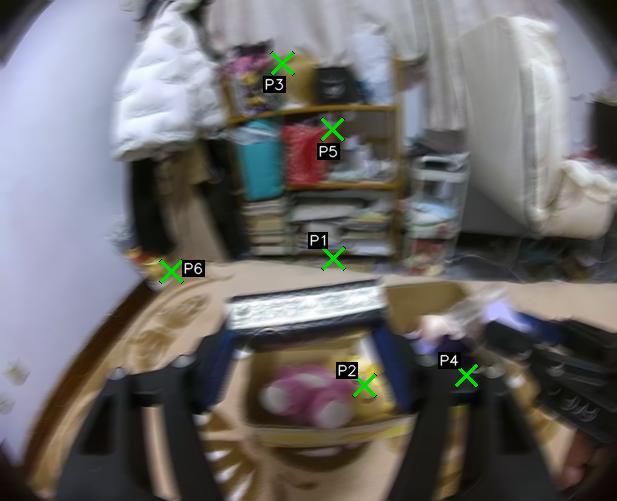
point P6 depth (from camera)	102.4 cm
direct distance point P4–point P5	96.6 cm
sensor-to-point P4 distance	6.4 cm
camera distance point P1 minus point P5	28.3 cm
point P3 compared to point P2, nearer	point P2
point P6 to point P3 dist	105.9 cm
